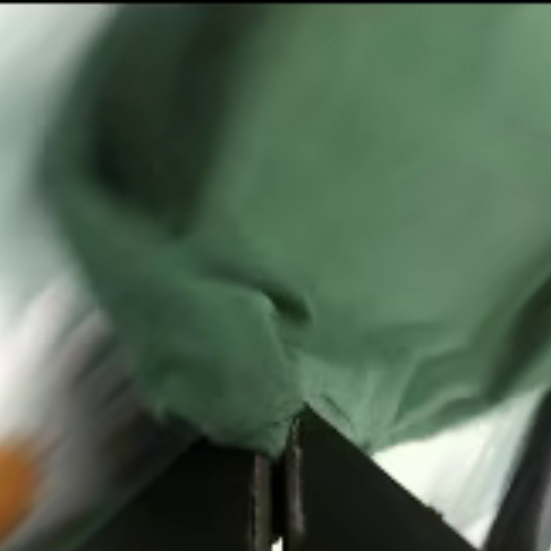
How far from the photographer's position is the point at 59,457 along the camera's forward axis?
24.8cm

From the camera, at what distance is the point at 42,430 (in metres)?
0.238

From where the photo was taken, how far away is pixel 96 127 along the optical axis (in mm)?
207

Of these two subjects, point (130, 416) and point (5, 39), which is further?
point (130, 416)

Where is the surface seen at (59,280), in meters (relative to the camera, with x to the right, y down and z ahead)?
(-0.058, 0.001, 0.220)

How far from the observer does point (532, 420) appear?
2.235ft

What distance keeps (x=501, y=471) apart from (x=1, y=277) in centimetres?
54.4

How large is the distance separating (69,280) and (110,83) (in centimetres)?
5.4

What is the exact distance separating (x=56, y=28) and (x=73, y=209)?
4.5 cm

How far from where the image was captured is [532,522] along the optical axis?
72.8 cm

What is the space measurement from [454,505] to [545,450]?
0.531 feet

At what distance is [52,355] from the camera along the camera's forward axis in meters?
0.229

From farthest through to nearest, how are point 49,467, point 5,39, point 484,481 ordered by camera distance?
point 484,481, point 49,467, point 5,39

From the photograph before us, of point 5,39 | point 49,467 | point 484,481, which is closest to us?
point 5,39

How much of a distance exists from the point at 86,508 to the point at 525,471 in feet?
1.774

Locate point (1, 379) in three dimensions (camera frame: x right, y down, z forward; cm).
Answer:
(-7.3, 2.8, 21.9)

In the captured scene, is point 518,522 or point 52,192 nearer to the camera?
point 52,192

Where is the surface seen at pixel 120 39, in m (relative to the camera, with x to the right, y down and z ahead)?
(-0.038, -0.058, 0.203)

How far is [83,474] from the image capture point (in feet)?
0.853

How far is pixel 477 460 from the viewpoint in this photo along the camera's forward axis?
0.597m

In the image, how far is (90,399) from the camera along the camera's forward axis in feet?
0.815

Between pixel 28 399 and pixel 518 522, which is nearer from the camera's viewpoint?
pixel 28 399

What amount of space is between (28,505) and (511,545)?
1.980 feet
